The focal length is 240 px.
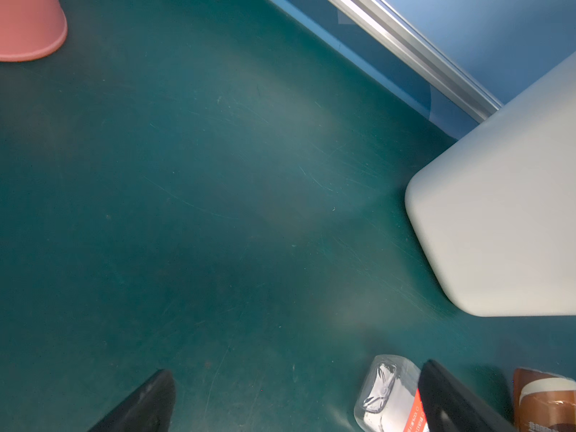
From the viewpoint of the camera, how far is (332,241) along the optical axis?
262mm

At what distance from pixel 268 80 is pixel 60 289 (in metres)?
0.276

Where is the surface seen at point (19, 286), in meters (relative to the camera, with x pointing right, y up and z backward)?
(-0.167, -0.041, -0.153)

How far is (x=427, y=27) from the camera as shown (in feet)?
1.096

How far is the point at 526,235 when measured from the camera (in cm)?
21.6

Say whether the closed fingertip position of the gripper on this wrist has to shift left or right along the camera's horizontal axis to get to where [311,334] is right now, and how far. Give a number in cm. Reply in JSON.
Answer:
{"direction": "right", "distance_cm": 2.0}

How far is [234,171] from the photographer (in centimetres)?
24.2

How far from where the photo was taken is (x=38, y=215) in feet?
0.556

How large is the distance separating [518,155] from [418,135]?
213 mm

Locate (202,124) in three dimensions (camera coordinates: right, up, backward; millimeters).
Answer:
(-84, 84, -246)

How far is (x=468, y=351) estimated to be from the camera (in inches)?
11.52

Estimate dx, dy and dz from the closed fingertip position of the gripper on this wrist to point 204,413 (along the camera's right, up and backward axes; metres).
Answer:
(-0.061, -0.075, -0.075)

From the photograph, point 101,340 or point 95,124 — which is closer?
point 101,340

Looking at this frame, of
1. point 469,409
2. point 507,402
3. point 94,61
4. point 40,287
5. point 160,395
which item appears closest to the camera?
point 469,409

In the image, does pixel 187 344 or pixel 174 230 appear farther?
pixel 174 230

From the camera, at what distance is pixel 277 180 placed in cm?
25.9

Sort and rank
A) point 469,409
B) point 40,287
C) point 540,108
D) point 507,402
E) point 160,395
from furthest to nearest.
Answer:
point 507,402, point 540,108, point 40,287, point 160,395, point 469,409

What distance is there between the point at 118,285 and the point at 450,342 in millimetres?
354

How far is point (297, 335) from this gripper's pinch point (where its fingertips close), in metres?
0.129

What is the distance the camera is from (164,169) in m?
0.215

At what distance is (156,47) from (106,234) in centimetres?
18.5

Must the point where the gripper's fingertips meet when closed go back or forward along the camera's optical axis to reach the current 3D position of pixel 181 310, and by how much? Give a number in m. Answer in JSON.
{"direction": "forward", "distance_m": 0.092}

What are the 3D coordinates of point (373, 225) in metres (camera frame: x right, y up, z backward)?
(0.106, -0.012, -0.295)

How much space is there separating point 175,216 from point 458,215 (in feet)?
0.945

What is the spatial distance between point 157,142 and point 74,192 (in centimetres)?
7.2

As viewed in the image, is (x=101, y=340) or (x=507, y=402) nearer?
(x=101, y=340)

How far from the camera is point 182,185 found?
216mm
